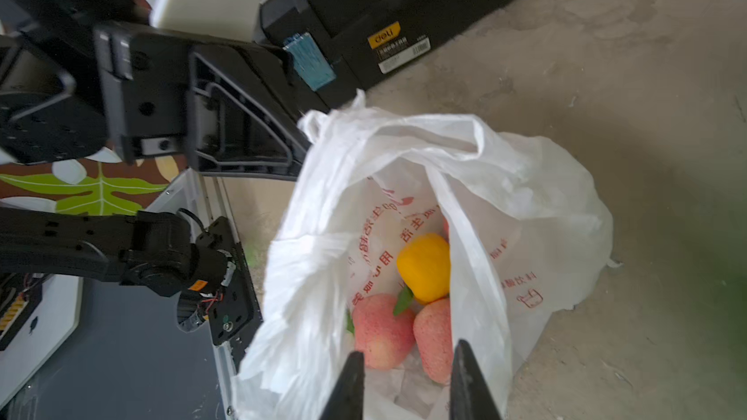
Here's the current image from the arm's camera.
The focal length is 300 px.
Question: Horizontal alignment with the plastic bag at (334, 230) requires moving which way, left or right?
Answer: Left

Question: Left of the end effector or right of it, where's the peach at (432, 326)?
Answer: Right

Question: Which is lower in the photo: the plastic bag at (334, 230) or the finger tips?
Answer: The finger tips

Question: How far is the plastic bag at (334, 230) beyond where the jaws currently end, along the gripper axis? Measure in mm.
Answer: 32 mm

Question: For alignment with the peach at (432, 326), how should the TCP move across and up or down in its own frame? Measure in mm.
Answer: 41 mm to the right / 127 mm down

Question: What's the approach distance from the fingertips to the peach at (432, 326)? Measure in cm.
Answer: 12.8 cm

